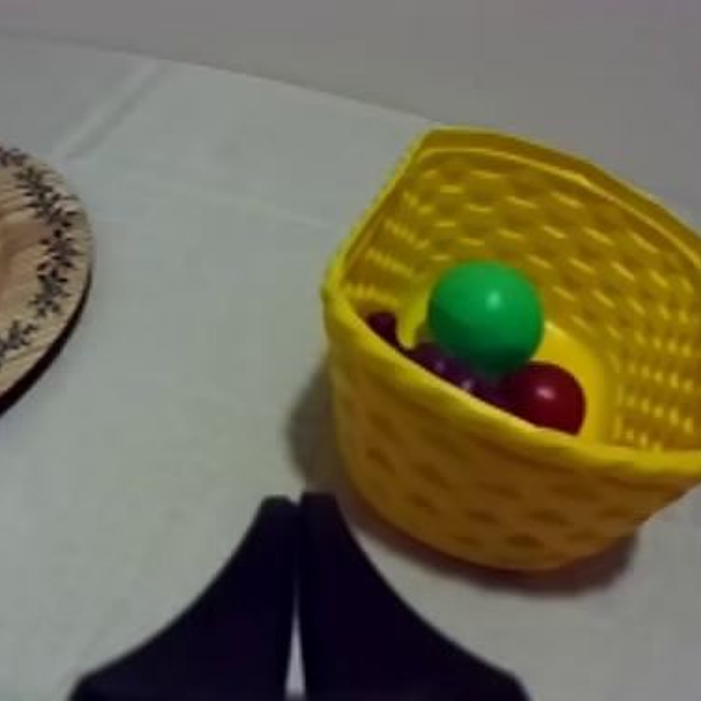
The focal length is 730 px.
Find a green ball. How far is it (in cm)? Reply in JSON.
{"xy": [485, 312], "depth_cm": 35.7}
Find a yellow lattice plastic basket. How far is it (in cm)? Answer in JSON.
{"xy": [517, 494], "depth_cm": 25.6}
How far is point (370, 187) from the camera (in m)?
0.510
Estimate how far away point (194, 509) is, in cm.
30.4
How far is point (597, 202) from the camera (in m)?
0.388
